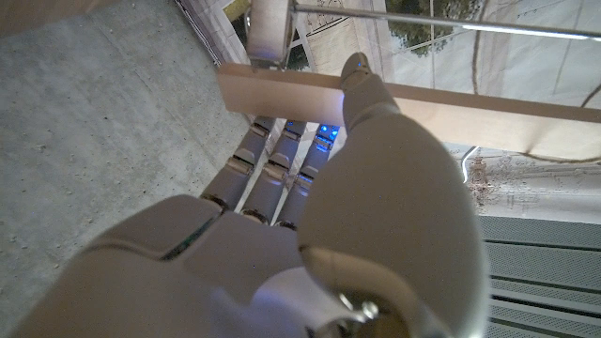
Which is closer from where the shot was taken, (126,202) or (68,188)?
(68,188)

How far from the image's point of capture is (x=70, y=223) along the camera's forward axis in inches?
15.40

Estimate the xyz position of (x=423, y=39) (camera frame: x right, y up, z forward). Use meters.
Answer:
(0.237, 0.251, 0.413)

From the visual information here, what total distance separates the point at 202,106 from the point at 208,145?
112mm

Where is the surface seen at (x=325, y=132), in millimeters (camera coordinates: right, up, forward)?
(14, 28, 144)

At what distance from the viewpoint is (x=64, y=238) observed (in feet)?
1.258

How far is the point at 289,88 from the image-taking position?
0.127 meters

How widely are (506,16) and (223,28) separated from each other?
0.589 m

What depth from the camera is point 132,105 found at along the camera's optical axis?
484mm

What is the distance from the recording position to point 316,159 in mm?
135

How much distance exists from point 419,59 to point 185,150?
62.0cm

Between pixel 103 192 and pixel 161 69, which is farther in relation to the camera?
pixel 161 69

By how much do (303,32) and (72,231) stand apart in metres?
0.600

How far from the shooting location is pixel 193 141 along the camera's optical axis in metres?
0.614

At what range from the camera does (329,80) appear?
0.126 m

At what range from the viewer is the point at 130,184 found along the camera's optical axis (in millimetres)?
475

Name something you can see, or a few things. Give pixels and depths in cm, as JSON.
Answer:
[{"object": "slat", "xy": [281, 94], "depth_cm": 13.0}]

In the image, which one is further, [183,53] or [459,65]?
[183,53]
